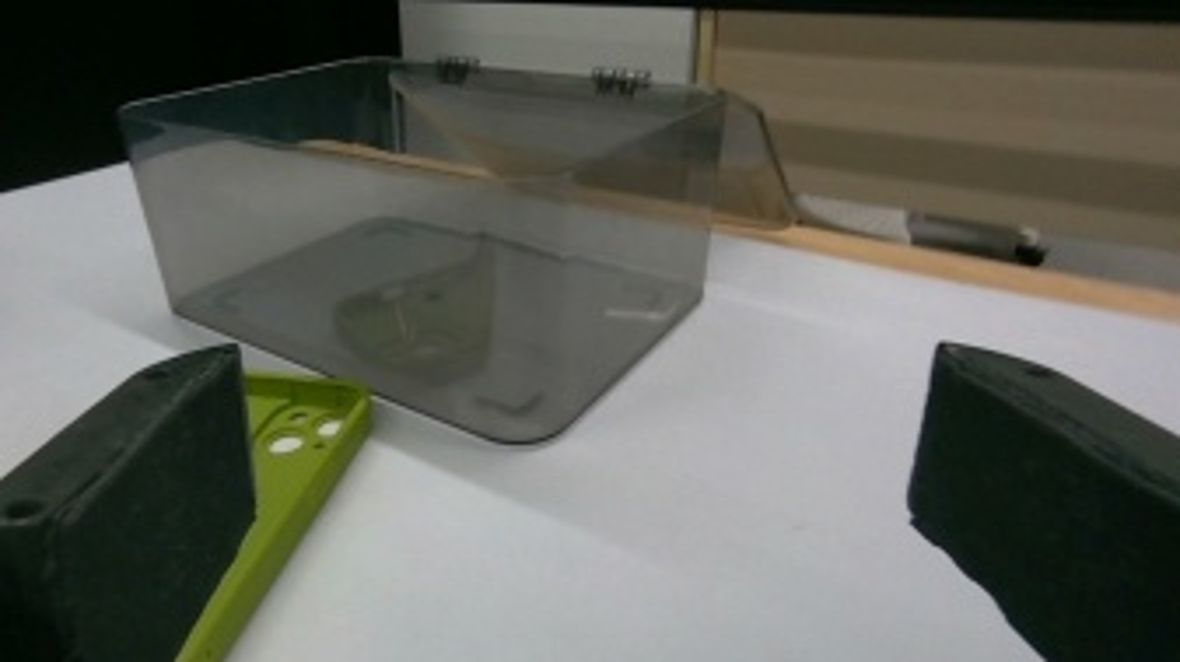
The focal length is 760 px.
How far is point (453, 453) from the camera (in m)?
0.27
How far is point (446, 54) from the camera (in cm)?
171.2
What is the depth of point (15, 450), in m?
0.28
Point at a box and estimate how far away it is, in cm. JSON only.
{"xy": [442, 239], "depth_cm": 24.7}
